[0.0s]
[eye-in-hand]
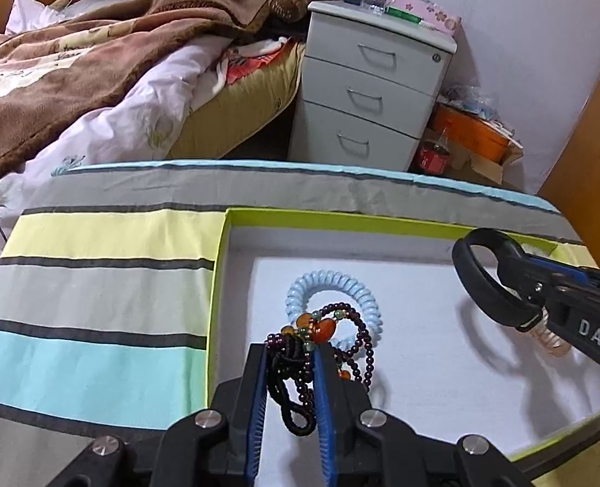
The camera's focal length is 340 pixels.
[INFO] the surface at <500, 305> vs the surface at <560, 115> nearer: The surface at <500, 305>
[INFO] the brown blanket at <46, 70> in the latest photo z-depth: 56.6 cm
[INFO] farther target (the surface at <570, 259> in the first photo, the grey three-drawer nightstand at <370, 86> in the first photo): The grey three-drawer nightstand at <370, 86> in the first photo
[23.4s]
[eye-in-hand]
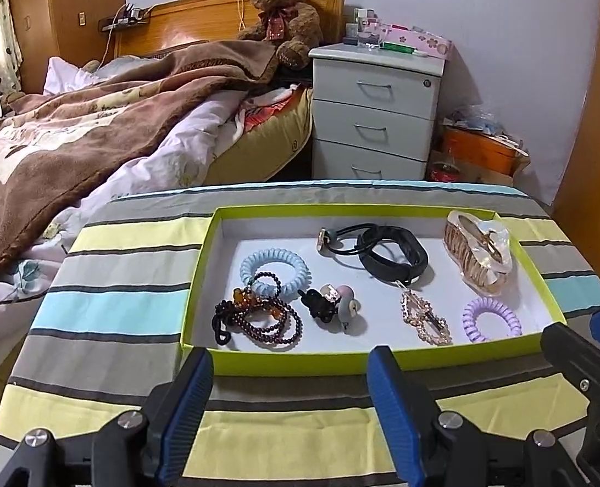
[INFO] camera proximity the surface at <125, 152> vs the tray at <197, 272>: The tray at <197, 272>
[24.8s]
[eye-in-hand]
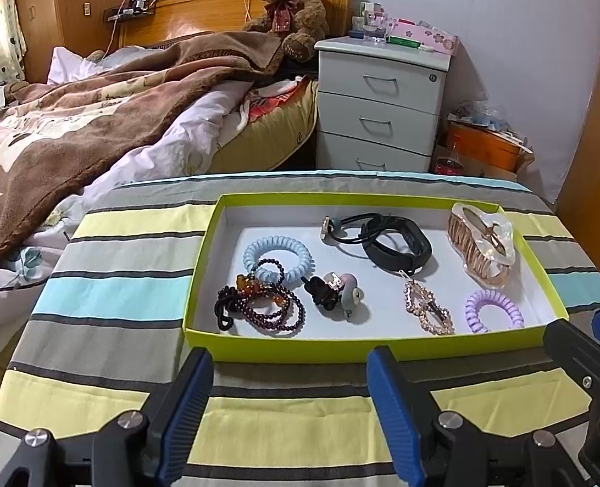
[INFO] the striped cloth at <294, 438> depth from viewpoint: 16.8 cm
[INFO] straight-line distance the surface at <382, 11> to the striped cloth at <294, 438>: 146.4 cm
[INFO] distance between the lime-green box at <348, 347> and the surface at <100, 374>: 16.7 cm
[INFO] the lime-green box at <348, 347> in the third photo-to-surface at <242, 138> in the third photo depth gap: 63.1 cm
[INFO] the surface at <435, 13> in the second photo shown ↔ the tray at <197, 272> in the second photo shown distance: 137.9 cm
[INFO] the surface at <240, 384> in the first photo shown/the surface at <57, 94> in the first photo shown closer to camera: The surface at <240, 384> in the first photo shown
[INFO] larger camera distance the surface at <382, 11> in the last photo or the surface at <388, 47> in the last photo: The surface at <382, 11> in the last photo
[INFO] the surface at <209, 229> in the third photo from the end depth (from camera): 22.0 cm
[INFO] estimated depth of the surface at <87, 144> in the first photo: 36.3 cm
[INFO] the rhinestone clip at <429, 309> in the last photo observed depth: 23.8 cm
